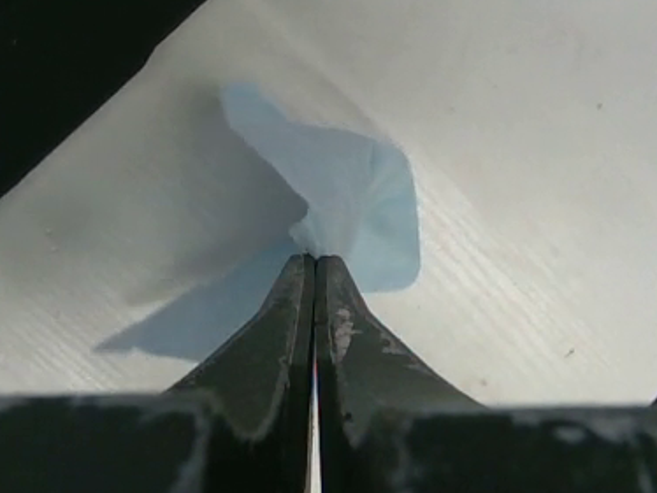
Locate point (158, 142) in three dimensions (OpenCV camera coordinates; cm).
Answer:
(-6.5, -4.0, 26.0)

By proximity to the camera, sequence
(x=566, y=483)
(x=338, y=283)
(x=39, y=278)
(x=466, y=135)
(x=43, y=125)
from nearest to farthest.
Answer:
1. (x=566, y=483)
2. (x=338, y=283)
3. (x=43, y=125)
4. (x=39, y=278)
5. (x=466, y=135)

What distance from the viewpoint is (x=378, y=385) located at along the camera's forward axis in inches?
3.19

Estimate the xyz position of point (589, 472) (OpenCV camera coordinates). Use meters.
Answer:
(0.012, 0.010, 0.032)

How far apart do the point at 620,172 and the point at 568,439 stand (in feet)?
0.94

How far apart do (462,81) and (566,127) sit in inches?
1.95

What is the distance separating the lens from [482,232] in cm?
28.4

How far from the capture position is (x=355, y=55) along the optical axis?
0.27 m

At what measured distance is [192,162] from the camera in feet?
0.86

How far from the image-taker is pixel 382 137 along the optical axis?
274 mm

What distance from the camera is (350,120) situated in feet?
0.89

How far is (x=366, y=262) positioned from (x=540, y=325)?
0.264 feet

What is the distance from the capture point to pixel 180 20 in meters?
0.23

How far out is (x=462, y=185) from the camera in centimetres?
28.1

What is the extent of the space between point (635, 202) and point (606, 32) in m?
0.07

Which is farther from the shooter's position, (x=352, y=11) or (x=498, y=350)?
(x=498, y=350)

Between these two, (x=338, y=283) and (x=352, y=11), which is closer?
(x=338, y=283)

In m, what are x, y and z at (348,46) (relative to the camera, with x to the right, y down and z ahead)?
(0.008, -0.080, 0.269)

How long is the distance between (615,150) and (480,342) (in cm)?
10.1

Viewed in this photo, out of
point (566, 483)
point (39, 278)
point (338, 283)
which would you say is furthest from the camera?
point (39, 278)

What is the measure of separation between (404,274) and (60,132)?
0.14 m

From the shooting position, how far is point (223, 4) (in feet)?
0.85

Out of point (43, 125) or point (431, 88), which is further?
point (431, 88)
